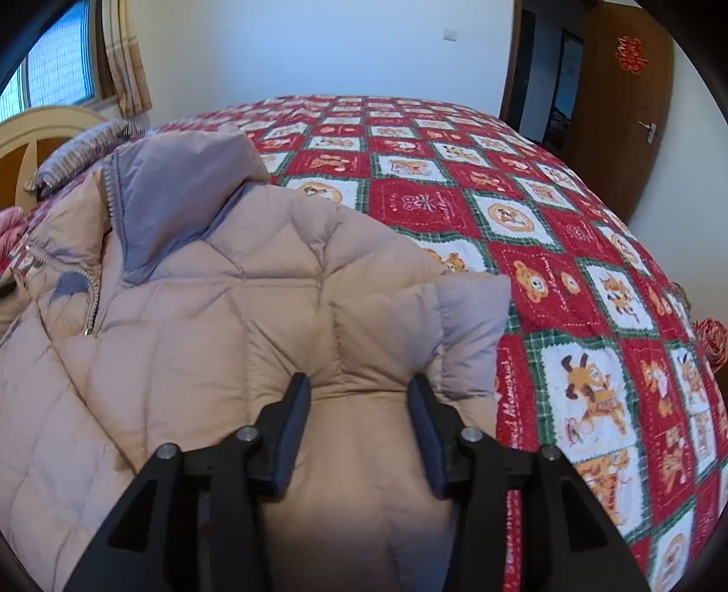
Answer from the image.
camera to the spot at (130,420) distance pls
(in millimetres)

Along the camera's viewing axis, the spot at (130,420) is 87 millimetres out.

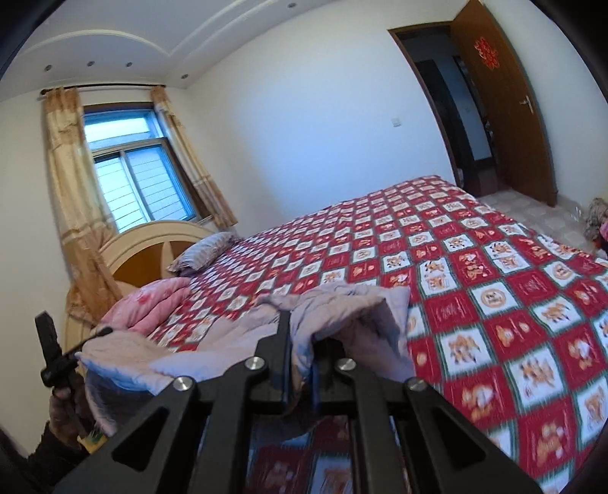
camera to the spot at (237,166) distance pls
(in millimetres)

Along the camera's viewing axis, the spot at (237,166) is 2289 millimetres out.

